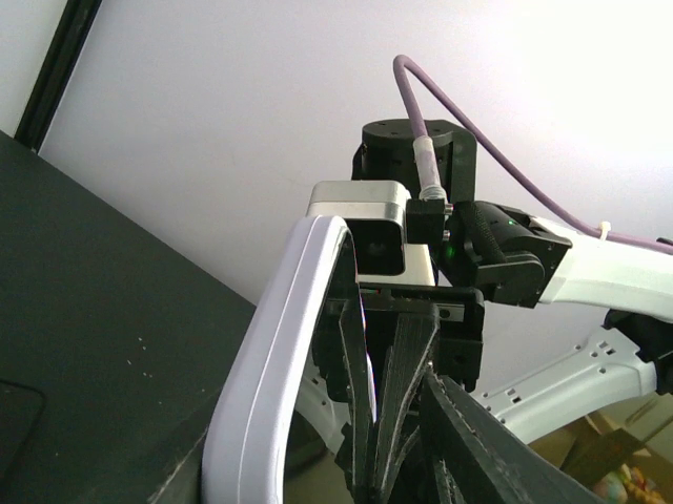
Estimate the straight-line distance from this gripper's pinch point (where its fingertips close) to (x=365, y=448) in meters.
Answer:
0.079

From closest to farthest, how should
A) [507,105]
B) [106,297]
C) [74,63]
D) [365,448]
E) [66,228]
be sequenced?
[365,448] < [106,297] < [66,228] < [507,105] < [74,63]

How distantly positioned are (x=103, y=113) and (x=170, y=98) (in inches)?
4.98

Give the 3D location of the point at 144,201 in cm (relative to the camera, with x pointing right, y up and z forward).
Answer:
(-33.8, 9.5, 72.0)

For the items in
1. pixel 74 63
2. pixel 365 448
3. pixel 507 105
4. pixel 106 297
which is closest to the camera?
pixel 365 448

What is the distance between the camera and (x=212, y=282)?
2.206ft

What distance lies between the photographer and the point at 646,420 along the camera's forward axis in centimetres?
268.1

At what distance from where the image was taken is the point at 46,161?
2.386 feet

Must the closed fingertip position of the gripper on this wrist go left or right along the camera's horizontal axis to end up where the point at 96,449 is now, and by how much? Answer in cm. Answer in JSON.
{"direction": "left", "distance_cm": 20.6}

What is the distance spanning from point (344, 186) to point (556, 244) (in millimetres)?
193

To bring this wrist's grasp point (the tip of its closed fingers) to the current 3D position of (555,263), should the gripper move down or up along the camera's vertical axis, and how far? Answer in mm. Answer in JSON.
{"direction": "up", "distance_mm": 27}

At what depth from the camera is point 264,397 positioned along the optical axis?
6.9cm

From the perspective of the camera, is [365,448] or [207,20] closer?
[365,448]

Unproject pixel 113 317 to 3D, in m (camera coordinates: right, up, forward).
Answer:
(-0.264, -0.073, 0.481)

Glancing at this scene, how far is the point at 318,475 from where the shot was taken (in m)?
0.474

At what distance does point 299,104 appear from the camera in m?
0.655

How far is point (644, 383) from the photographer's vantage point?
1.278 feet

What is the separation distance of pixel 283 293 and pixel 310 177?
61.1 centimetres

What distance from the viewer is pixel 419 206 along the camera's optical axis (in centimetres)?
17.2

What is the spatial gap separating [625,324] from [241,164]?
57.4 cm

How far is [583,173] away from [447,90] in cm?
24.5

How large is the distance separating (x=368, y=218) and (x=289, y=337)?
0.320ft

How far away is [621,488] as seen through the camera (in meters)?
2.868

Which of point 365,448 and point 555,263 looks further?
point 555,263

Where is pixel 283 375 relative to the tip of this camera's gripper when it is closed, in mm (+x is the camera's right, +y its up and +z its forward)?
(-10, 12, -24)

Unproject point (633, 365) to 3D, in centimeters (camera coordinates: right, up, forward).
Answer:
(28.4, -10.6, 39.1)

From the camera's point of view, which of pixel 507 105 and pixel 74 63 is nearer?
pixel 507 105
